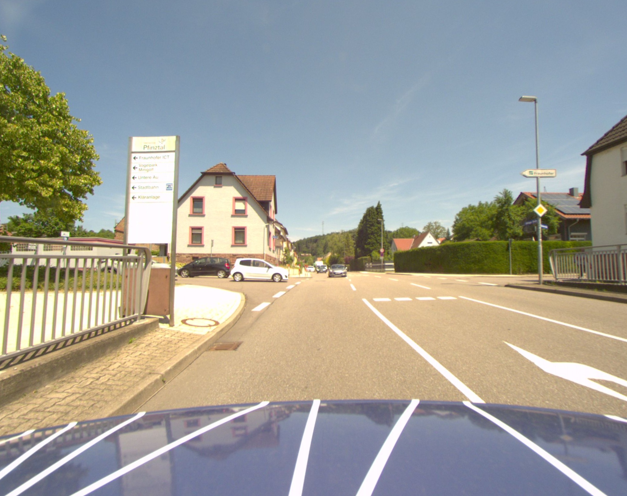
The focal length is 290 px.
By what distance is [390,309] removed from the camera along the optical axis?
8986 mm

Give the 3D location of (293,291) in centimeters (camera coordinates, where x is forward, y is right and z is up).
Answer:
(1410, -97, -209)

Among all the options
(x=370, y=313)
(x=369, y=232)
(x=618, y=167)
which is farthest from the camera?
(x=369, y=232)

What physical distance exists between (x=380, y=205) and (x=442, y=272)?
3600 cm

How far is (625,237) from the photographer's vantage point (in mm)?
13957

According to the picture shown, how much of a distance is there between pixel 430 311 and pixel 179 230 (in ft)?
81.2

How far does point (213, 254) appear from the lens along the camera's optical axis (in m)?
26.7

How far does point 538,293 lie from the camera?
11193 millimetres

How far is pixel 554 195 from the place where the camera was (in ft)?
105

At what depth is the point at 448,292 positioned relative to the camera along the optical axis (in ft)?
42.5

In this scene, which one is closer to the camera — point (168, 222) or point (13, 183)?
point (168, 222)

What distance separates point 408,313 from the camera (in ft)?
27.2

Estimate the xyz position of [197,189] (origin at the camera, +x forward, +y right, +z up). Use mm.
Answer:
(27528, -10836, 5451)

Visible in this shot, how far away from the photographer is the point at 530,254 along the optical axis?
25363 millimetres

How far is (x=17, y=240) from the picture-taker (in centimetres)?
1019

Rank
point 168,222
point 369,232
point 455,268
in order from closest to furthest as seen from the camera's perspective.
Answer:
point 168,222
point 455,268
point 369,232

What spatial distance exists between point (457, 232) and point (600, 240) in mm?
60355

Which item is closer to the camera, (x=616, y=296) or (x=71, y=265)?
(x=616, y=296)

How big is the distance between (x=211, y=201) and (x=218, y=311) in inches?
841

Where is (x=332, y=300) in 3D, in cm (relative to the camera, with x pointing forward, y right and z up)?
(1132, 75, -204)

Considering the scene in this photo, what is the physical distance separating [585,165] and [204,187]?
2766 cm

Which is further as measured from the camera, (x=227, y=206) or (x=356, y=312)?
(x=227, y=206)

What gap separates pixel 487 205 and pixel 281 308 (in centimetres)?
7587
